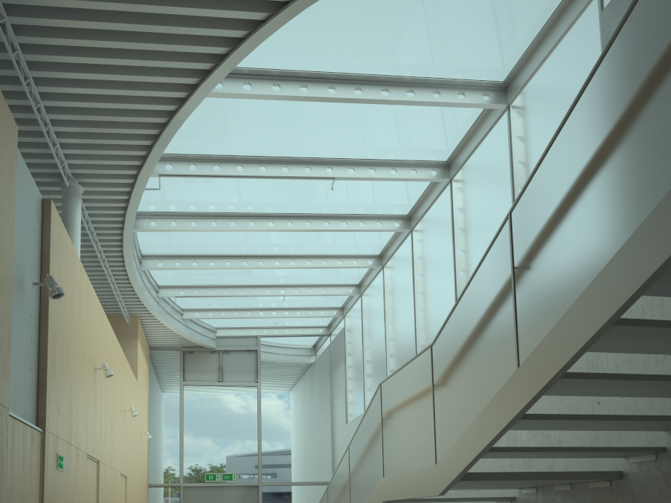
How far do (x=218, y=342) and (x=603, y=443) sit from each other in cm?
1264

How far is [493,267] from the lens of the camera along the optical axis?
4.28 metres

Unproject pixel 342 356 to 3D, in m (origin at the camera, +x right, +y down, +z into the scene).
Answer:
(0.17, 2.49, 15.56)

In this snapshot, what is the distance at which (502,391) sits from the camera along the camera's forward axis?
12.7ft

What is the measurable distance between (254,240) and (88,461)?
5321 millimetres

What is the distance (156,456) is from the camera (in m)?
15.1

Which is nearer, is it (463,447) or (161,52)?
(463,447)

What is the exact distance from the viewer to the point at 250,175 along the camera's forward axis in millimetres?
8977

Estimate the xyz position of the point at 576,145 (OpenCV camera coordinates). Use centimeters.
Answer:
(122, -50, 351)

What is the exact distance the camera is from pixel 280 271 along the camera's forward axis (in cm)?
1313

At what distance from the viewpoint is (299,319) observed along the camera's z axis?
54.2ft

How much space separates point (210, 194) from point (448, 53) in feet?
13.0

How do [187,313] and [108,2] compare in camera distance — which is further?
[187,313]

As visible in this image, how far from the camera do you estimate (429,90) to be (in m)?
7.92

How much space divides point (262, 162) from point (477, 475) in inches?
222

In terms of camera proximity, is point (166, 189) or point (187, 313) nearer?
point (166, 189)

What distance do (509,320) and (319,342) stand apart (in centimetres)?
1348

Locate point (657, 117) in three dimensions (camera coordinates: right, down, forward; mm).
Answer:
(1341, -528, 2931)

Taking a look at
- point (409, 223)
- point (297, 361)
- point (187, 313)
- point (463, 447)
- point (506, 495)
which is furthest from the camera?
point (297, 361)

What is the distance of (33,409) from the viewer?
5.13 metres

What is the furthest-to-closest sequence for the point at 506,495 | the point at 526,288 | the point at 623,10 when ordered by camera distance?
the point at 506,495 > the point at 623,10 > the point at 526,288

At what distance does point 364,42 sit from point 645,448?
478cm

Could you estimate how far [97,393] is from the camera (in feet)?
25.8
